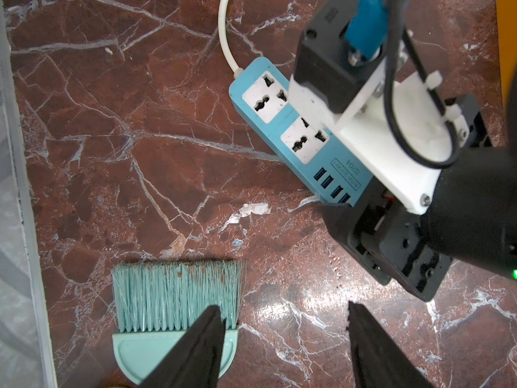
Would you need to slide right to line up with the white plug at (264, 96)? No
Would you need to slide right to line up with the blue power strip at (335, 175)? Yes
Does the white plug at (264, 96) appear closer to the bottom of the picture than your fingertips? No.
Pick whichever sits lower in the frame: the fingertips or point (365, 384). Point (365, 384) is lower in the frame.
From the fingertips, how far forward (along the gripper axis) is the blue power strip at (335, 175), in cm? It's 12.2 cm.
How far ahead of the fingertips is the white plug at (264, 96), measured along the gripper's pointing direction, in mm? Roughly 153 mm.
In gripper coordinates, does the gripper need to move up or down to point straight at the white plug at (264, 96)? The gripper should go up.
